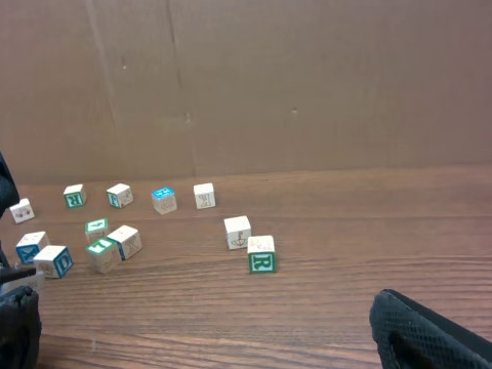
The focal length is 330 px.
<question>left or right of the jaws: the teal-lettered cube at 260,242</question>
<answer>right</answer>
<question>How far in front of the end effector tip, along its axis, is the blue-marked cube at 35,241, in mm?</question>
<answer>307 millimetres</answer>
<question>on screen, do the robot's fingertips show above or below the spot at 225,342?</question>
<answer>above</answer>
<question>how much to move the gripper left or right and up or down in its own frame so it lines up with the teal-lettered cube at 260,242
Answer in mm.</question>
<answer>right: 53 millimetres and down: 152 millimetres</answer>
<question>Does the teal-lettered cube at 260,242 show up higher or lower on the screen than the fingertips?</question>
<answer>higher</answer>
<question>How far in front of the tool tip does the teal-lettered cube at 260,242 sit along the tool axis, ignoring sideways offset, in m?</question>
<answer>0.251 metres</answer>
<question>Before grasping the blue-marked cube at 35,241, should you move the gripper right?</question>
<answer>nope</answer>
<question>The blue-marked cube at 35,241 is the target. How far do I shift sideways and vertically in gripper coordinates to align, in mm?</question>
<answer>left: 247 millimetres and down: 191 millimetres</answer>
